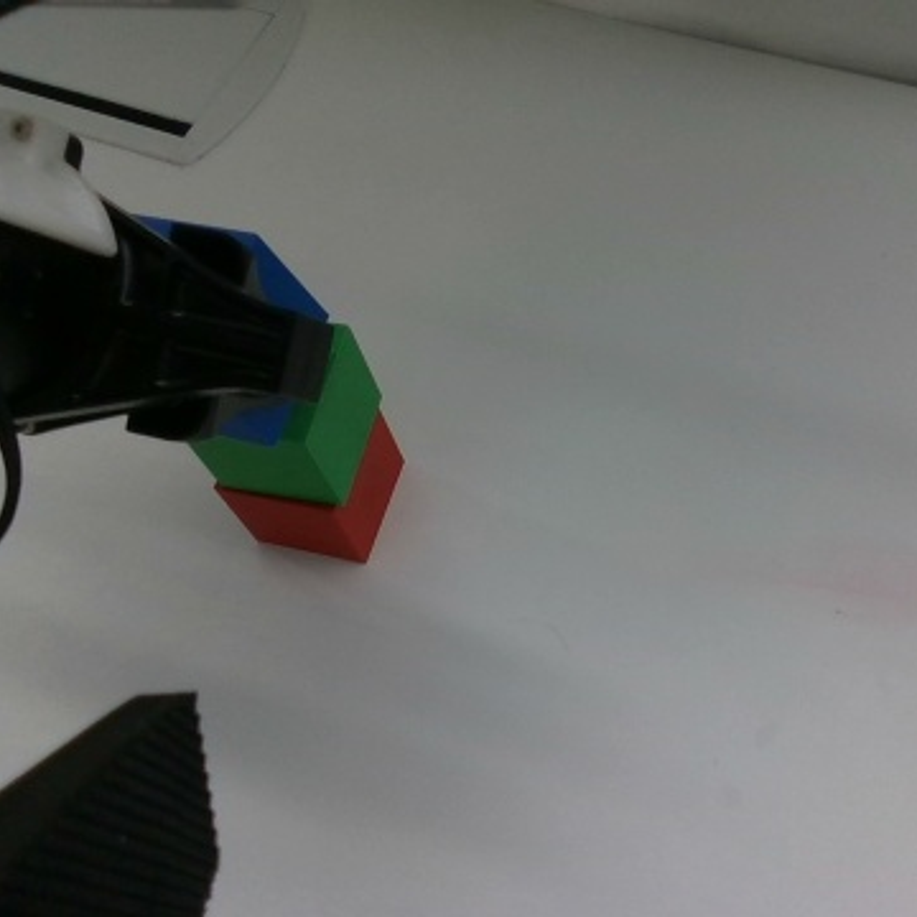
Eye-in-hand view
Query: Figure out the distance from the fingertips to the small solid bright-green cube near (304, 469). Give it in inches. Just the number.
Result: 12.3
